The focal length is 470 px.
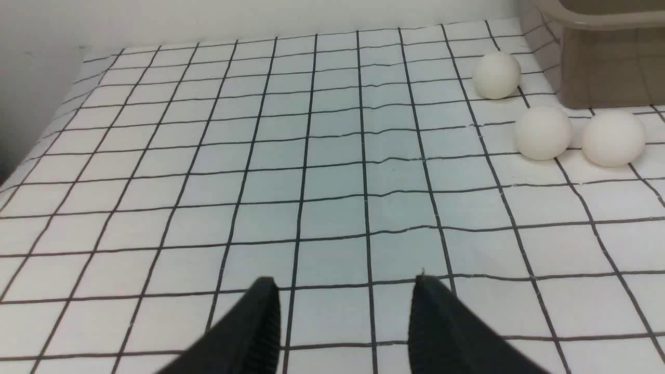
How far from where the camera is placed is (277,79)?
0.47 m

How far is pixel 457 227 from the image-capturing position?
0.31 meters

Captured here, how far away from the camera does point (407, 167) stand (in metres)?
0.35

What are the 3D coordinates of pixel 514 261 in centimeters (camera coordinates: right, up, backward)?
(10.8, -4.1, -28.3)

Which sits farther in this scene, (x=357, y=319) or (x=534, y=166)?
(x=534, y=166)

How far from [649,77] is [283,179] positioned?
0.29 m

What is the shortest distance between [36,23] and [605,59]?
570 mm

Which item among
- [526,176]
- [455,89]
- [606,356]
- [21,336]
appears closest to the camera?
[606,356]

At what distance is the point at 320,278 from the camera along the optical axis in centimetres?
28.7

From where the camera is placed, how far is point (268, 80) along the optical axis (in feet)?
1.53

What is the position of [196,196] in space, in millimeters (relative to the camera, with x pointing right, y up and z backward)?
(-104, -3, -352)

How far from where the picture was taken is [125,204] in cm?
35.2

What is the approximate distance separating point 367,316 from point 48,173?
294 mm

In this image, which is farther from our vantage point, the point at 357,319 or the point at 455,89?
the point at 455,89

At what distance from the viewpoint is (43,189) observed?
37.3 cm

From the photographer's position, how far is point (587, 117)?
1.232 feet

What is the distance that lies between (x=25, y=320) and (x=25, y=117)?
424 millimetres

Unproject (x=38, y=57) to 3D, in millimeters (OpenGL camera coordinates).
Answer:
(-347, 159, -552)

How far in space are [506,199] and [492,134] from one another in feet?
0.25

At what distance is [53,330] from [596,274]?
1.040ft

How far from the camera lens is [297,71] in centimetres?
47.5

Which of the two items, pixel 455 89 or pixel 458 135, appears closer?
pixel 458 135

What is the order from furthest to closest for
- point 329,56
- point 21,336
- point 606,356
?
point 329,56 → point 21,336 → point 606,356
